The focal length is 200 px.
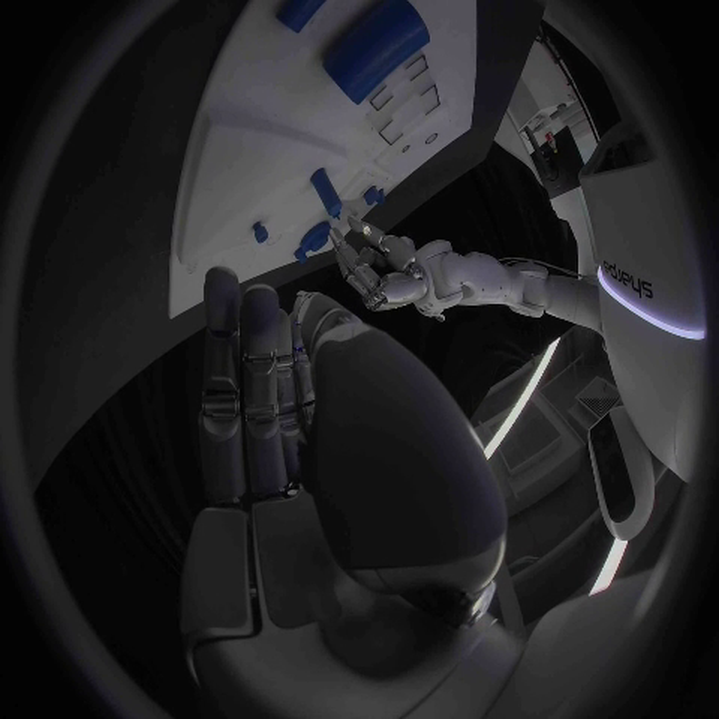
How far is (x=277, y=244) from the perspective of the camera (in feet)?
0.89

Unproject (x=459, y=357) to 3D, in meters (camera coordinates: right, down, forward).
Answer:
(0.680, -0.007, 1.199)

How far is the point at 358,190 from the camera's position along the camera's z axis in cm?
27.2

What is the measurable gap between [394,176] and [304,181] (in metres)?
0.22

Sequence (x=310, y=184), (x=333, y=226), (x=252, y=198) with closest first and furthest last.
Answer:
1. (x=252, y=198)
2. (x=310, y=184)
3. (x=333, y=226)

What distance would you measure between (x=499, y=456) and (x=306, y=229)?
305.0 centimetres

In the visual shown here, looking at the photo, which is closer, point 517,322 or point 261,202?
point 261,202

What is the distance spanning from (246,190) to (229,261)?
111 millimetres

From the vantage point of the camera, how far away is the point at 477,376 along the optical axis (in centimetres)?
126.6

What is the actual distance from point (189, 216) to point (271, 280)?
31.0 cm

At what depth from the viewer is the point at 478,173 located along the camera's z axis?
1.05 meters

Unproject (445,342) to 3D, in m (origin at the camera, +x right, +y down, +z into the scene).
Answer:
(0.562, -0.080, 1.157)

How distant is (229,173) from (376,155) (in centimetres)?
19.1

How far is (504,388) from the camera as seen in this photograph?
2.50 meters

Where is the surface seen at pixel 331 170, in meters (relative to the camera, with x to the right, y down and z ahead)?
(-0.022, -0.156, 0.174)

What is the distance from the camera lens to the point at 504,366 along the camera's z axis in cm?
130.2

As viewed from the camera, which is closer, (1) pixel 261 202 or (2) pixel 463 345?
(1) pixel 261 202

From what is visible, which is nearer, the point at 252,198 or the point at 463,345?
the point at 252,198

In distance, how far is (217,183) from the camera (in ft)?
0.32

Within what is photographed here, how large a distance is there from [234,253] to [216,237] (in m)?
0.07

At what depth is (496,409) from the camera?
8.134 feet

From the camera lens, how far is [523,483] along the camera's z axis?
170.8 centimetres

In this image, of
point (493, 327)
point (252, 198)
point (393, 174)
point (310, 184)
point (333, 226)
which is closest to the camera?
point (252, 198)
